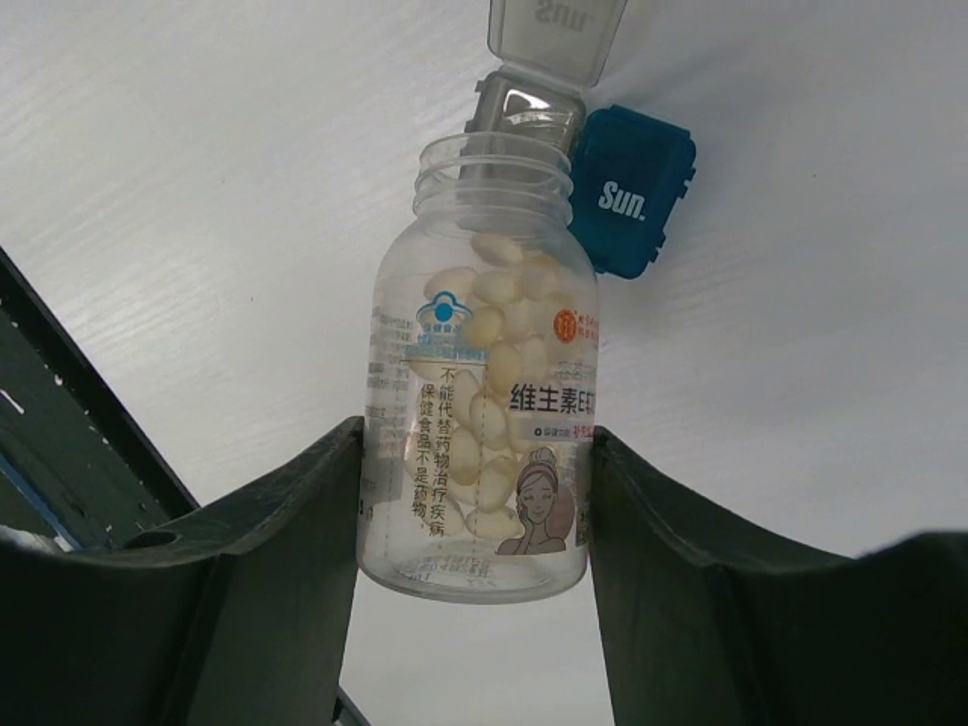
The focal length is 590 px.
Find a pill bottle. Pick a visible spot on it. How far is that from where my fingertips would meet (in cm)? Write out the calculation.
Where the fingertips would meet: at (475, 434), depth ≈ 14.9 cm
Pill bottle: at (475, 480), depth ≈ 11.0 cm
Forward = object depth - fingertip depth = 11.0 - 14.9 = -3.9 cm
Right of the fingertips ≈ 0.1 cm
Down from the fingertips ≈ 0.4 cm
Straight-line distance = √(forward² + right² + down²) = √((-3.9)² + 0.1² + 0.4²) = 3.9 cm
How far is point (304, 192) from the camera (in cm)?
18.8
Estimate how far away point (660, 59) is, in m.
0.155
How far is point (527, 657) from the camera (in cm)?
26.8
